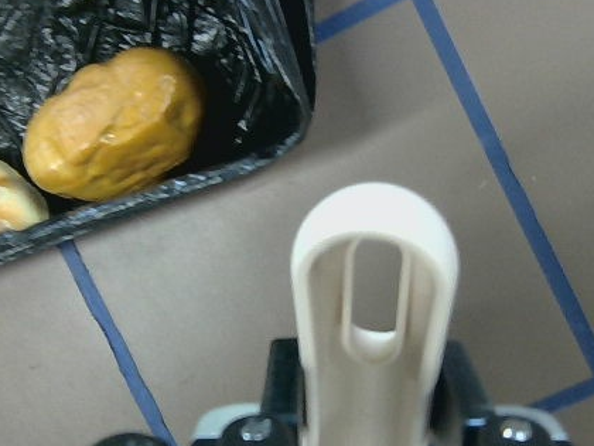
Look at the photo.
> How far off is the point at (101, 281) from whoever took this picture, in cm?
38.1 cm.
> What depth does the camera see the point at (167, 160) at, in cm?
35.9 cm.
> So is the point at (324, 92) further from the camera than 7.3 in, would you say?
Yes.
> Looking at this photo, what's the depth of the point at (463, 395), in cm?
12.4 cm.
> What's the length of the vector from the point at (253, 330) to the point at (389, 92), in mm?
151 mm.
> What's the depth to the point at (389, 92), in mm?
354 mm.
